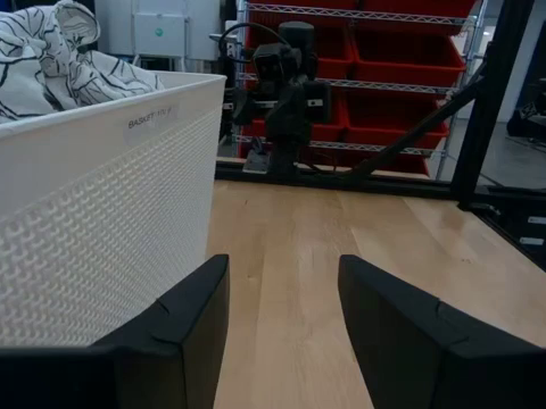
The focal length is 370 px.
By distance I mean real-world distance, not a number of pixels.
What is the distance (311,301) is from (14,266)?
1.049 ft

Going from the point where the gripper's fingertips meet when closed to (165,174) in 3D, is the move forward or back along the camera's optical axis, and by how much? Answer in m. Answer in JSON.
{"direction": "forward", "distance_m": 0.100}

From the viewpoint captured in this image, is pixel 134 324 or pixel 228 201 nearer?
pixel 134 324

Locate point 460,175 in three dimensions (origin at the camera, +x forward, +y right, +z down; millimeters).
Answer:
(743, 367, -57)

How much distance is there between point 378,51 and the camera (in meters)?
0.89

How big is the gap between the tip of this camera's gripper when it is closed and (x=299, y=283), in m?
0.31

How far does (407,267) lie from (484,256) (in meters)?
0.14

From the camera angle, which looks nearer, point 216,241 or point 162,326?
point 162,326

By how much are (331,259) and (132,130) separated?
360 millimetres

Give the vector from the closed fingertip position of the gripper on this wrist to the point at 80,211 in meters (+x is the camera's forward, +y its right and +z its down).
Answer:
(0.017, -0.073, -0.018)

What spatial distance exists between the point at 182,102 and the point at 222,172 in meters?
0.54

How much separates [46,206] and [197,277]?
5.7cm

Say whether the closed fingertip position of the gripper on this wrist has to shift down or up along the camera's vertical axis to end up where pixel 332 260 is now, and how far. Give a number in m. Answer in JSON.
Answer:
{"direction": "down", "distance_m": 0.051}

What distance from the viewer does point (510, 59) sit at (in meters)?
0.65

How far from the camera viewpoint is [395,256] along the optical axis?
50.1cm

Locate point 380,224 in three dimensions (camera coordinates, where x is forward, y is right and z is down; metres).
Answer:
(0.598, 0.171, 0.032)

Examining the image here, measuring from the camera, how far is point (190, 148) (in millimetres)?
253

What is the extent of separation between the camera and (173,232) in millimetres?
249

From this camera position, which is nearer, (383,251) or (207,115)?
(207,115)

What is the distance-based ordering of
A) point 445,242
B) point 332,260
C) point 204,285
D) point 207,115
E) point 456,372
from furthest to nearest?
point 445,242 > point 332,260 > point 207,115 > point 204,285 > point 456,372

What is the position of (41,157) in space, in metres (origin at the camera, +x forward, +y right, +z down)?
(0.101, -0.066, -0.013)

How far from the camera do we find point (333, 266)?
0.46 meters

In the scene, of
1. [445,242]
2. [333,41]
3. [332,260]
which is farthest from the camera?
[333,41]

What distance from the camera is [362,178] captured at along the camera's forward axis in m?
0.77

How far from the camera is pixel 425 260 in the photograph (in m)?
0.50

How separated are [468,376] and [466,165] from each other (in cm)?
76.6

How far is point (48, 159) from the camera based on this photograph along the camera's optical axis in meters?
0.10
